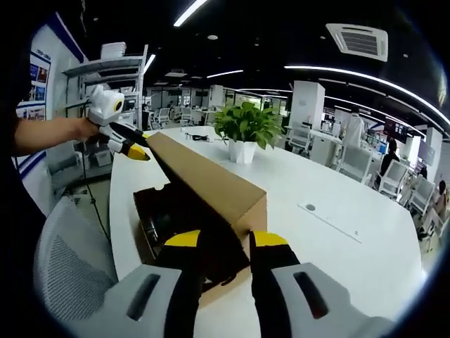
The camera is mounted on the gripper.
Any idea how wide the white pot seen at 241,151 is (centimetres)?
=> Approximately 13.6 cm.
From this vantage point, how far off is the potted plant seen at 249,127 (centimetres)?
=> Approximately 69.4 cm.
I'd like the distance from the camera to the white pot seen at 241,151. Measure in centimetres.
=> Approximately 75.9 cm.
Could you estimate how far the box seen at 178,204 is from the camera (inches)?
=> Approximately 15.6 in.
